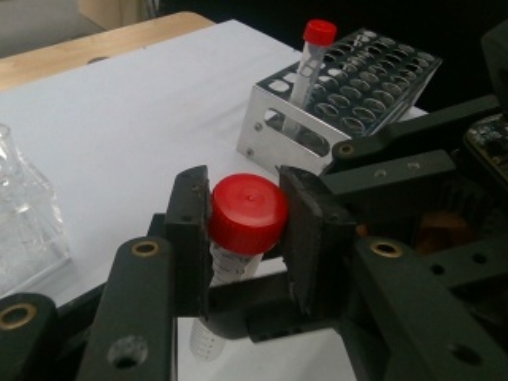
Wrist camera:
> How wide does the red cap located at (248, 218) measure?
approximately 2.0 cm
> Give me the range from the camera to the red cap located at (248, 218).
approximately 9.0 cm
